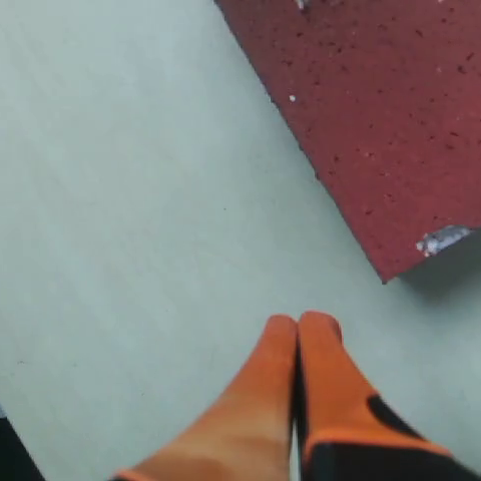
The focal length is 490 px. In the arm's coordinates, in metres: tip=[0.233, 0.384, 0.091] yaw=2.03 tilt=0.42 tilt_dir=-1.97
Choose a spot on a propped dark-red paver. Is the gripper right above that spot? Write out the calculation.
Propped dark-red paver: pixel (436, 112)
Where the gripper would land: (359, 283)
Error right in the picture ≈ 0.030 m
Error up in the picture ≈ 0.065 m
Picture right, in the arm's axes = (cos(yaw), sin(yaw)) = (cos(2.03), sin(2.03)) = (-0.443, 0.896)
Picture up, in the arm's axes = (-sin(yaw), cos(yaw)) = (-0.896, -0.443)
Move = error right × picture right + error up × picture up = 0.030 × (-0.443, 0.896) + 0.065 × (-0.896, -0.443) = (-0.072, -0.002) m
New position = tip + move = (0.233, 0.384) + (-0.072, -0.002) = (0.161, 0.382) m
Length of the move = √((-0.072)² + (-0.002)²) = 0.072 m
Lined up (within 0.02 m)? 0.072 ≥ 0.02, so no
